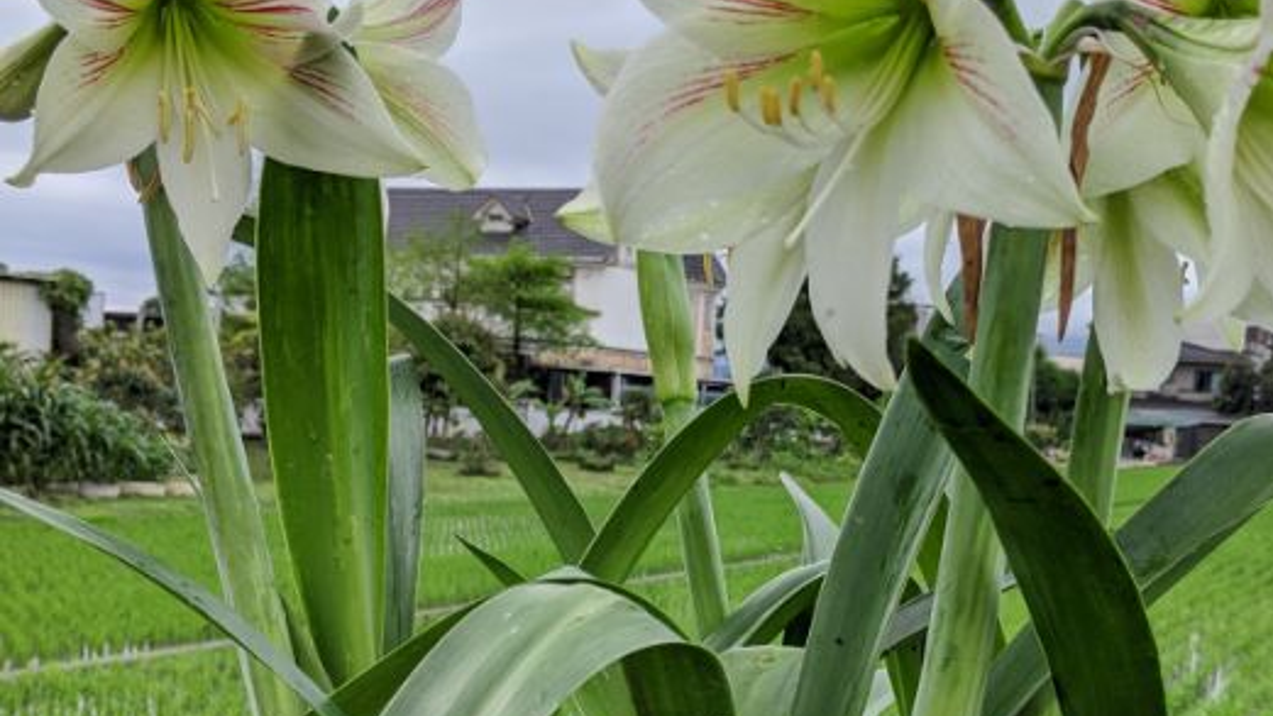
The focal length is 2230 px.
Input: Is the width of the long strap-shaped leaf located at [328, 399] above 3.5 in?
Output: No.
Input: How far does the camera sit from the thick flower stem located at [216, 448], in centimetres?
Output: 69.7 cm.
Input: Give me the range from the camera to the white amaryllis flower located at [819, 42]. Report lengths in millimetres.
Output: 595 mm.
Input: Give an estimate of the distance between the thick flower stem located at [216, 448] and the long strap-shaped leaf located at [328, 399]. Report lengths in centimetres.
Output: 3.8 cm.
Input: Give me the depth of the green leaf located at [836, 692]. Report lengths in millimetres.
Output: 616 mm.
